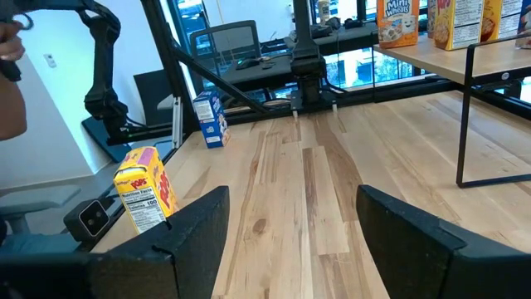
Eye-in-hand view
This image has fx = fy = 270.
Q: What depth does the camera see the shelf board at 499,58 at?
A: Somewhere near 0.341 m.
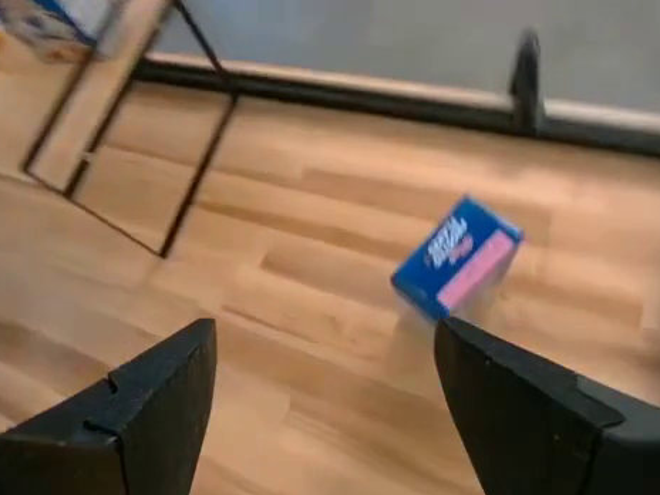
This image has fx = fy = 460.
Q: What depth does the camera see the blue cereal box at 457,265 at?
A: Somewhere near 0.267 m.
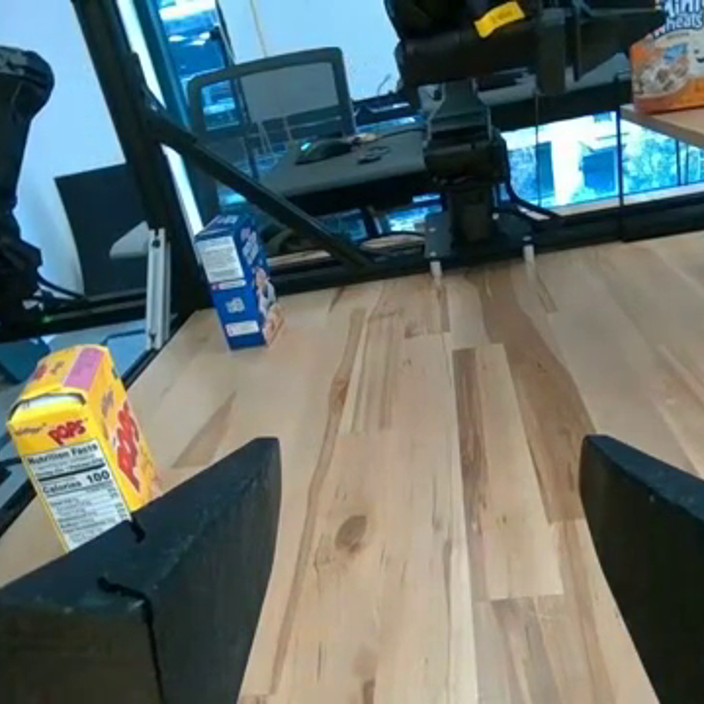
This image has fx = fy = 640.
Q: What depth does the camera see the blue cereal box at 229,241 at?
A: Somewhere near 0.597 m.
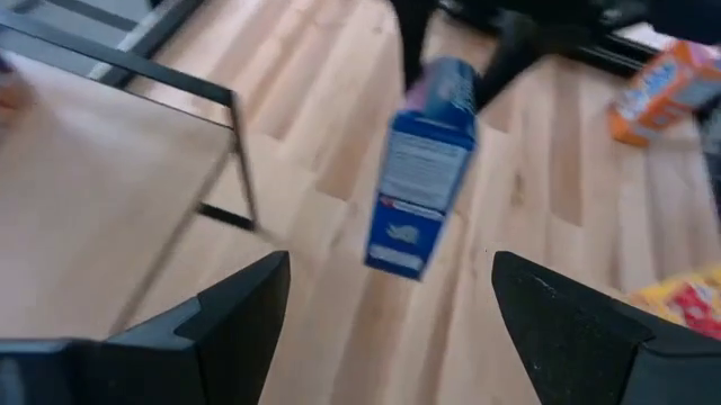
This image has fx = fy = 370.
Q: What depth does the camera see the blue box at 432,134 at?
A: Somewhere near 0.171 m.
